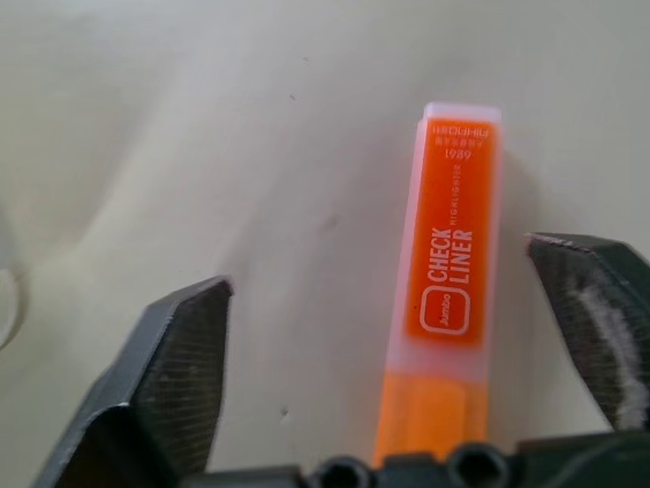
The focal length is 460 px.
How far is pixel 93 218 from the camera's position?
5.24 inches

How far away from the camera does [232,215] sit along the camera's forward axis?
0.133 m

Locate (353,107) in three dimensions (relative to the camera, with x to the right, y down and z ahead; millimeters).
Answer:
(9, -42, 142)

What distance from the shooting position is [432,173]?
0.117m

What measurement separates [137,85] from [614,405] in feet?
0.508

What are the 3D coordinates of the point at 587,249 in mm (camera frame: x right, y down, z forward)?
(45, 1, 78)

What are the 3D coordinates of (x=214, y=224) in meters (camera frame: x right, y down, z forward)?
(-0.032, -0.006, 0.132)

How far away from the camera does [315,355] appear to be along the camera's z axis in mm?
117

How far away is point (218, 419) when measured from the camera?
86mm

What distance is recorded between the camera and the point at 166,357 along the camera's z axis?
71 millimetres

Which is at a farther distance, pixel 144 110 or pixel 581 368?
pixel 144 110

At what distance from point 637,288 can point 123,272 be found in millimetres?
120

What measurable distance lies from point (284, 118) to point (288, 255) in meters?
0.045

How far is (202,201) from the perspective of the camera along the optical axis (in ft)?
0.443

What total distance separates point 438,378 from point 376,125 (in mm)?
77

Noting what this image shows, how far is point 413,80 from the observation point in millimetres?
143

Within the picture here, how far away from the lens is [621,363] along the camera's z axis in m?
0.069

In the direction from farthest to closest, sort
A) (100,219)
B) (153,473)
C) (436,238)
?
1. (100,219)
2. (436,238)
3. (153,473)

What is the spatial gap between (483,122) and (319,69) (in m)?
0.057

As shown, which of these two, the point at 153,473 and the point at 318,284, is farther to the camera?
the point at 318,284

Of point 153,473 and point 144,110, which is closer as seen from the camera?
point 153,473

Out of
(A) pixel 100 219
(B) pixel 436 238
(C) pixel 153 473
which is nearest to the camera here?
(C) pixel 153 473

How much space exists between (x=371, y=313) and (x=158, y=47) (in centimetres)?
11.5
